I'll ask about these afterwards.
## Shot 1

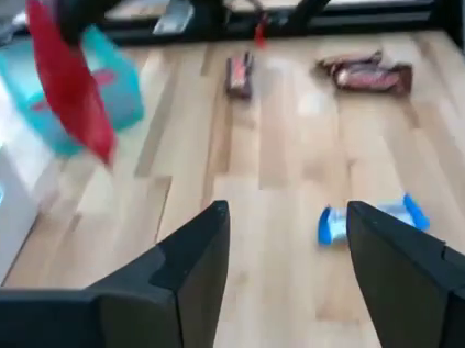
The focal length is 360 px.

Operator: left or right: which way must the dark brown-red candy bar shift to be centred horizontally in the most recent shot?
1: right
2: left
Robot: 2
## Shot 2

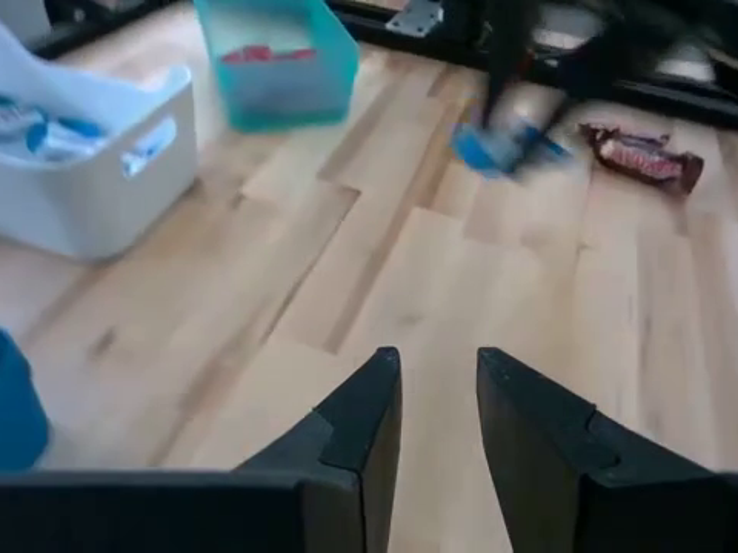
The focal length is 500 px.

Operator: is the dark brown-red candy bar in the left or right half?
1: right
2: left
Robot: 1
